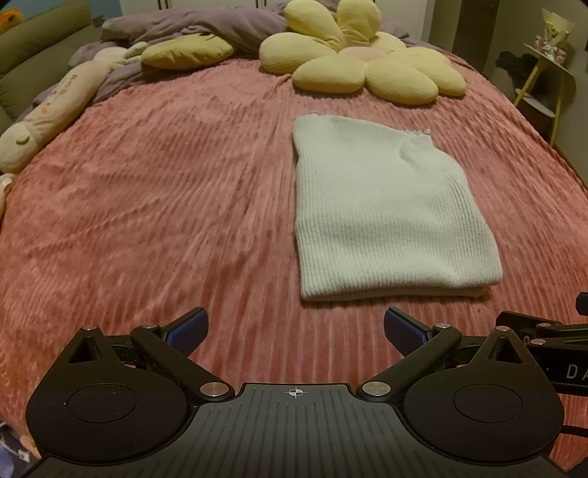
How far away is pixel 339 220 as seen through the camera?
254 millimetres

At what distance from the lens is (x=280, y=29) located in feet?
1.962

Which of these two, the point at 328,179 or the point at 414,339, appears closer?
the point at 414,339

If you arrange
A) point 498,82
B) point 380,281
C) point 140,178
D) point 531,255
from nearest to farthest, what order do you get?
1. point 380,281
2. point 531,255
3. point 140,178
4. point 498,82

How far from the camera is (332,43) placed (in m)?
0.584

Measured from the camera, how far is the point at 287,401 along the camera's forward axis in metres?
0.058

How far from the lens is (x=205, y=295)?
0.244m

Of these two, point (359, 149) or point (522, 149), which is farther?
point (522, 149)

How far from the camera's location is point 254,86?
1.804ft

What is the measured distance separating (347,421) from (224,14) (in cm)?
95.6

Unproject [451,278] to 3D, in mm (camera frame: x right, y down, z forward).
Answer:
(145, 32, 225)

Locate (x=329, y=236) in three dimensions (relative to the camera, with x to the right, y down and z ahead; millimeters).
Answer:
(31, -6, 253)

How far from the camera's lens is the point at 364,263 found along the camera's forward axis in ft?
0.785

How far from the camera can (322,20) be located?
553 mm

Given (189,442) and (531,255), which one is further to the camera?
(531,255)

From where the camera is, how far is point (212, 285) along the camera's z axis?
25.0 centimetres

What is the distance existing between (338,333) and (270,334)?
0.191ft

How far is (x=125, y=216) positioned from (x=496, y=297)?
46.3 centimetres

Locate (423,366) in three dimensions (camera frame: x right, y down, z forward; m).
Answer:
(0.038, 0.037, 0.070)

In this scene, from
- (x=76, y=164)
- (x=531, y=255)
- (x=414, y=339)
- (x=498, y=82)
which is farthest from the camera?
(x=498, y=82)

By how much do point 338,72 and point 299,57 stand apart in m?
0.143

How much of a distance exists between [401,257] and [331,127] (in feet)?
0.730

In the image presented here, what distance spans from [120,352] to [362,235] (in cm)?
21.6
